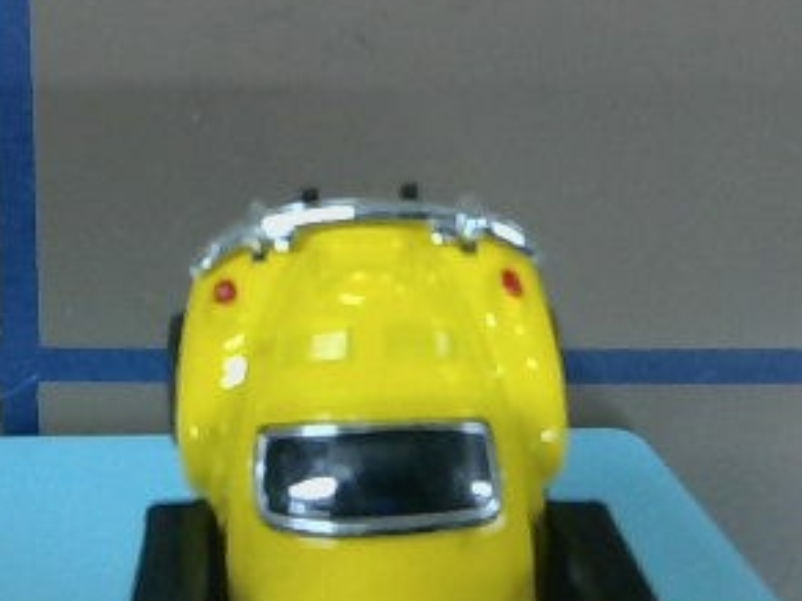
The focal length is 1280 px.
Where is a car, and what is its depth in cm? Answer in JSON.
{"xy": [372, 423], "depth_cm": 14.0}
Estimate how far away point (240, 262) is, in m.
0.155
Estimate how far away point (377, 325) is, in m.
0.146
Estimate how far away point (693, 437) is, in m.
0.339
